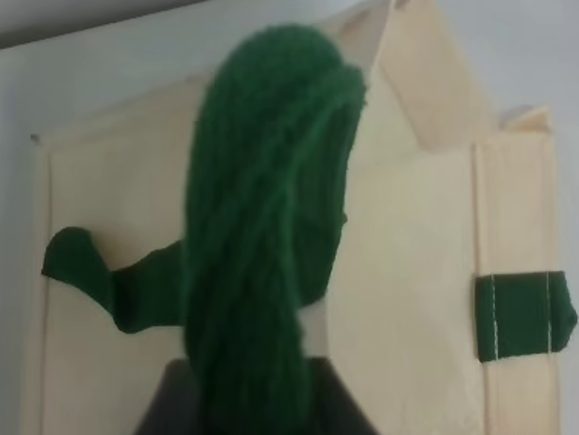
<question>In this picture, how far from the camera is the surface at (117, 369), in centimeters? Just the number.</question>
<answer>43.7</answer>
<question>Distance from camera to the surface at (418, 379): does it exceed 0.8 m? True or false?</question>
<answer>false</answer>
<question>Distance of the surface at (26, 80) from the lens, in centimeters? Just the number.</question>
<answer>52.8</answer>
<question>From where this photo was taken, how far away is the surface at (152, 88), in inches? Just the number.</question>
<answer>21.0</answer>
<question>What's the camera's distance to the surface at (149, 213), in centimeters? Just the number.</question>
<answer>45.0</answer>
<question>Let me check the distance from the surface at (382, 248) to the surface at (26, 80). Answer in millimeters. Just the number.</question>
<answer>227</answer>
